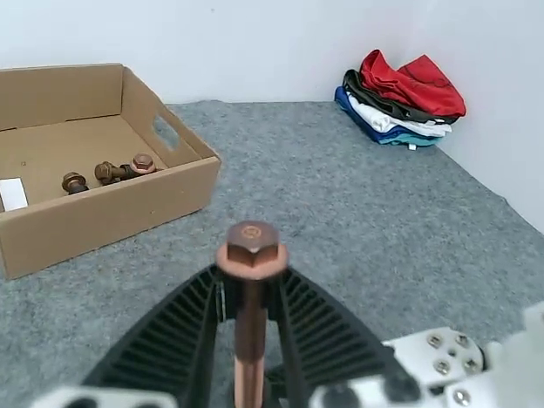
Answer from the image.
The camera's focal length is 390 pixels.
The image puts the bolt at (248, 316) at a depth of 12.7 centimeters.
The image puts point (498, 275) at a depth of 50.4 centimeters.
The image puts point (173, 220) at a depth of 39.2 centimeters.
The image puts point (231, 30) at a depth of 52.8 centimeters.
